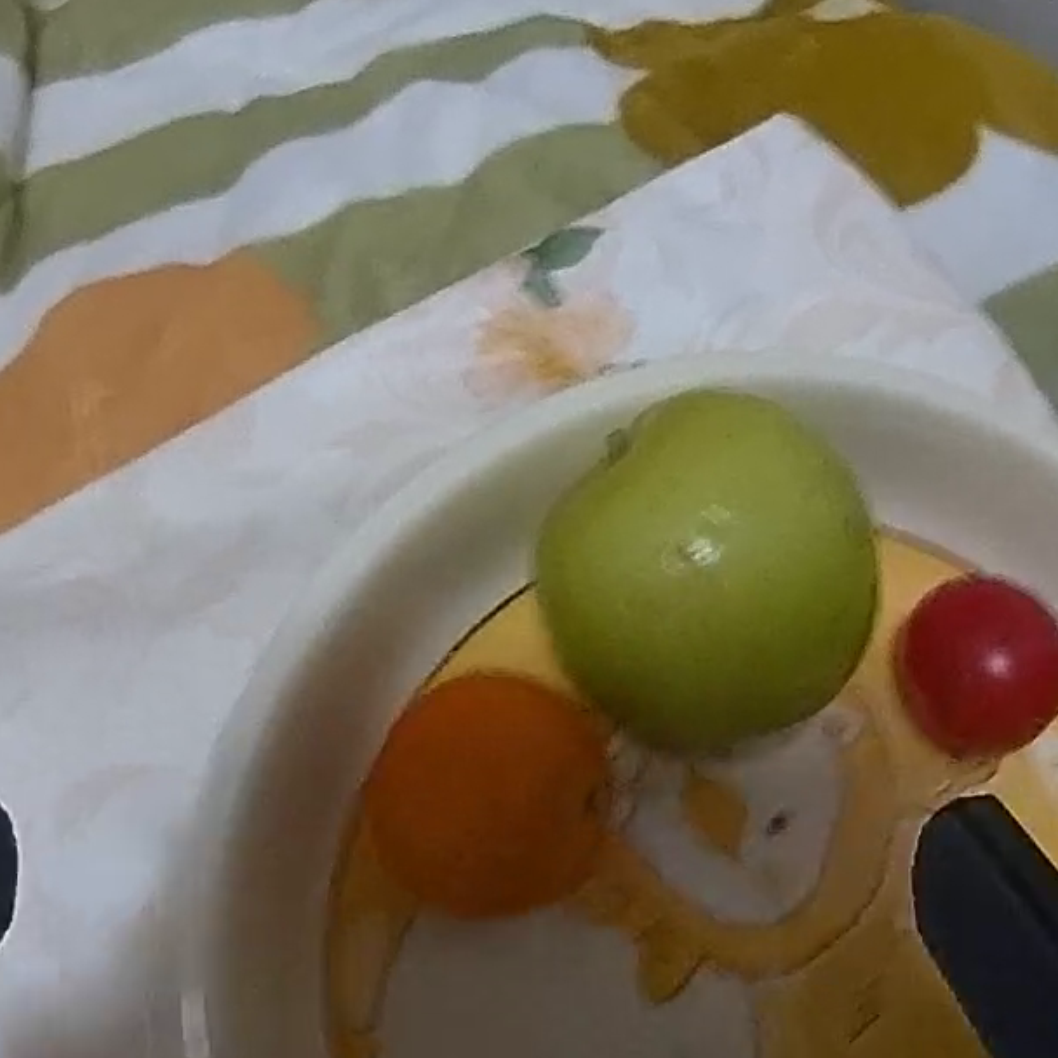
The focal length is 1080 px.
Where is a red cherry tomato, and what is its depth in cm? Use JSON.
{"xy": [984, 662], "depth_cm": 16.9}
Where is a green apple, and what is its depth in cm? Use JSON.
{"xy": [703, 568], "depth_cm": 14.7}
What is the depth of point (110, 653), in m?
0.19
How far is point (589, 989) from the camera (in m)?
0.16
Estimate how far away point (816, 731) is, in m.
0.18
